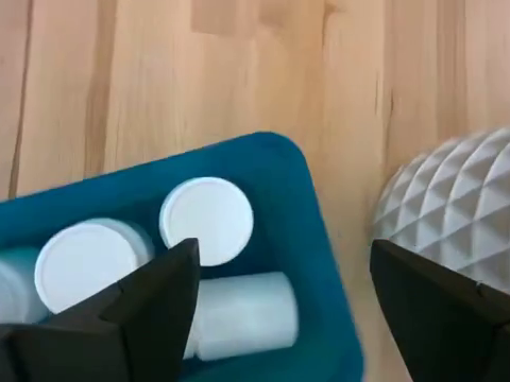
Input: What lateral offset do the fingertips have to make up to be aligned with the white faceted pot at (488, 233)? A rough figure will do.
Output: 8 cm to the right.
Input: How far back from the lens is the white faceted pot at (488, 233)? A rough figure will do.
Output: 14 cm.
